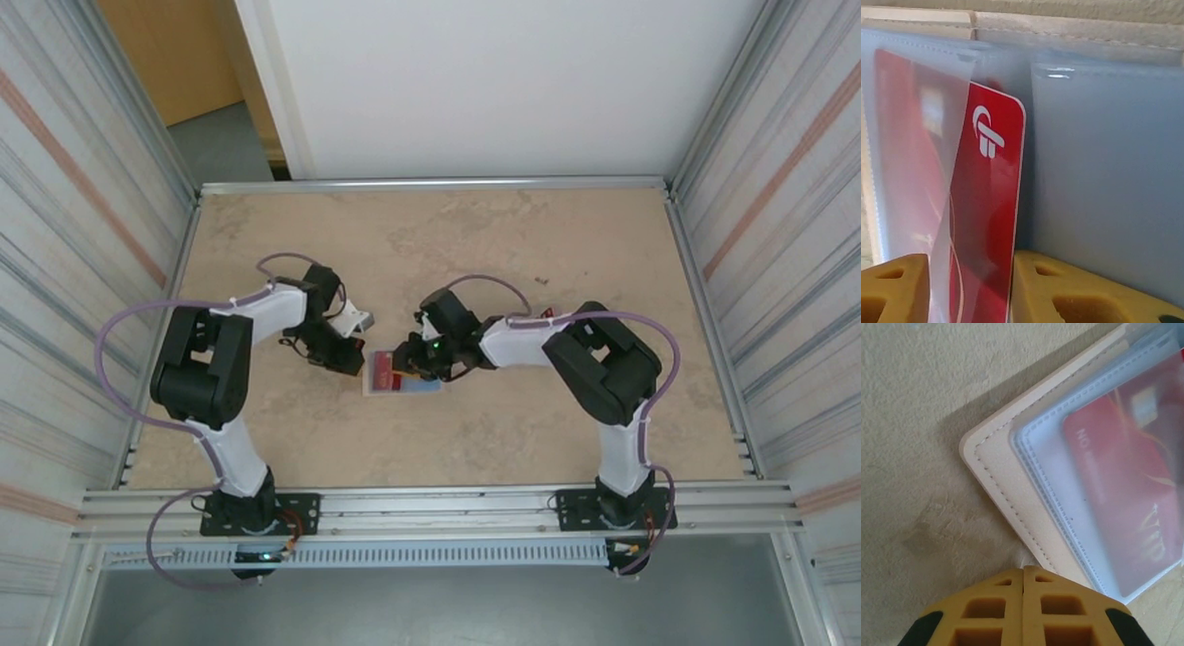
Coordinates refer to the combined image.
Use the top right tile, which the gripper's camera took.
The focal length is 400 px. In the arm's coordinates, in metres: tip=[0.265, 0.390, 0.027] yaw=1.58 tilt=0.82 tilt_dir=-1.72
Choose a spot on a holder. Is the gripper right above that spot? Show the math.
Holder: at (911, 16)
Going straight down, the gripper lands at: (976, 267)
Gap right in the image ≈ -0.035 m
Gap up in the image ≈ 0.056 m
Image right, in the arm's axes = (cos(yaw), sin(yaw)) = (cos(1.58), sin(1.58)) = (-0.009, 1.000)
Image up, in the arm's axes = (-sin(yaw), cos(yaw)) = (-1.000, -0.009)
Move = gap right · image right + gap up · image up = -0.035 · (-0.009, 1.000) + 0.056 · (-1.000, -0.009) = (-0.056, -0.036) m
Goal = tip + move = (0.265, 0.390) + (-0.056, -0.036) = (0.209, 0.354) m
Length of the move = √((-0.056)² + (-0.036)²) = 0.067 m
Lined up (within 0.02 m)? 0.067 ≥ 0.02, so no
